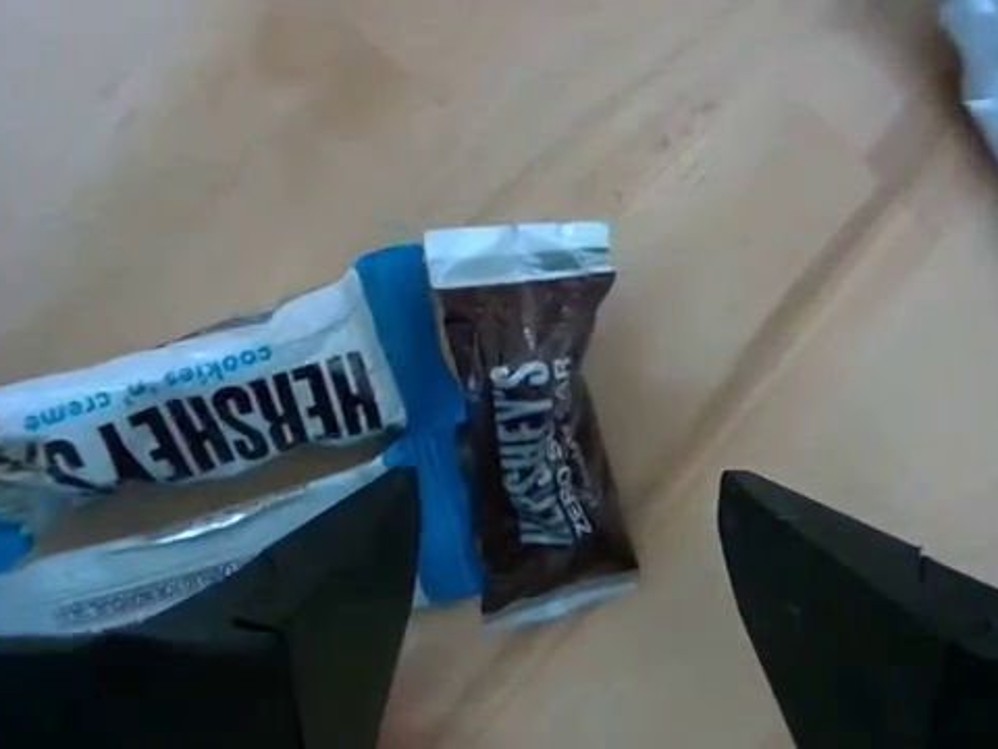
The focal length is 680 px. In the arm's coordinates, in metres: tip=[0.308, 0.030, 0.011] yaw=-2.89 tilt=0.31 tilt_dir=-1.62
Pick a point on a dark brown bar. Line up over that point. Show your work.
Dark brown bar: at (533, 450)
Spot straight below the gripper: (565, 488)
Error right in the image ≈ -0.005 m
Error up in the image ≈ 0.008 m
Image right, in the arm's axes = (cos(yaw), sin(yaw)) = (cos(-2.89), sin(-2.89)) = (-0.969, -0.249)
Image up, in the arm's axes = (-sin(yaw), cos(yaw)) = (0.249, -0.969)
Move = error right * image right + error up * image up = -0.005 * (-0.969, -0.249) + 0.008 * (0.249, -0.969) = (0.007, -0.007) m
Goal = tip + move = (0.308, 0.030) + (0.007, -0.007) = (0.315, 0.023) m
Length of the move = sqrt(0.007^2 + (-0.007)^2) = 0.010 m
Lined up before moving (within 0.02 m)? 0.010 < 0.02, so yes
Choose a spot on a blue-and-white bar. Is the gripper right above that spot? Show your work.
Blue-and-white bar: at (181, 425)
Spot straight below the gripper: (565, 488)
Error right in the image ≈ -0.063 m
Error up in the image ≈ 0.012 m
Image right, in the arm's axes = (cos(yaw), sin(yaw)) = (cos(-2.89), sin(-2.89)) = (-0.969, -0.249)
Image up, in the arm's axes = (-sin(yaw), cos(yaw)) = (0.249, -0.969)
Move = error right * image right + error up * image up = -0.063 * (-0.969, -0.249) + 0.012 * (0.249, -0.969) = (0.064, 0.004) m
Goal = tip + move = (0.308, 0.030) + (0.064, 0.004) = (0.372, 0.034) m
Length of the move = sqrt(0.064^2 + 0.004^2) = 0.064 m
Lined up (within 0.02 m)? 0.064 >= 0.02, so no
